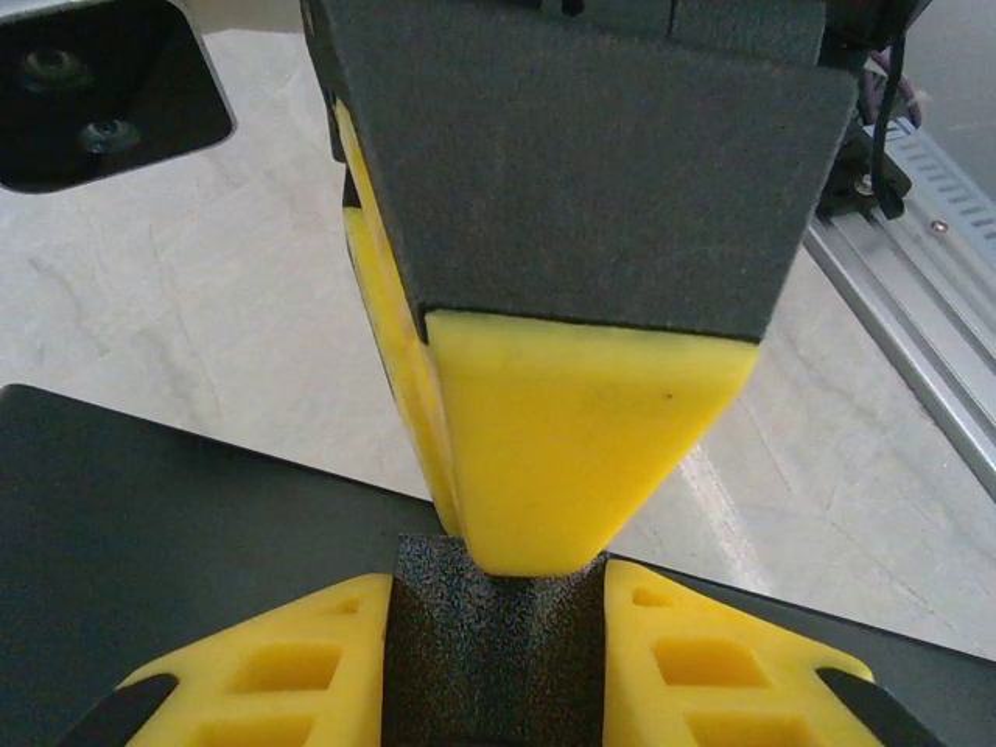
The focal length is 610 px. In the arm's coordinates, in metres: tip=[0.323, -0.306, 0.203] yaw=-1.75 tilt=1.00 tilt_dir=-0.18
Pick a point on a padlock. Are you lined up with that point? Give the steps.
Padlock: pixel (498, 679)
Where the gripper would land if lowered vertically: (494, 606)
Gap right in the picture ≈ 0.001 m
Gap up in the picture ≈ -0.011 m
Picture right, in the arm's axes = (cos(yaw), sin(yaw)) = (cos(-1.75), sin(-1.75)) = (-0.178, -0.984)
Picture up, in the arm's axes = (-sin(yaw), cos(yaw)) = (0.984, -0.178)
Move = gap right × picture right + gap up × picture up = 0.001 × (-0.178, -0.984) + (-0.011) × (0.984, -0.178) = (-0.011, 0.001) m
New position = tip + move = (0.323, -0.306) + (-0.011, 0.001) = (0.312, -0.305) m
Distance to move = √((-0.011)² + 0.001²) = 0.011 m
Lined up (within 0.02 m)? 0.011 < 0.02, so yes
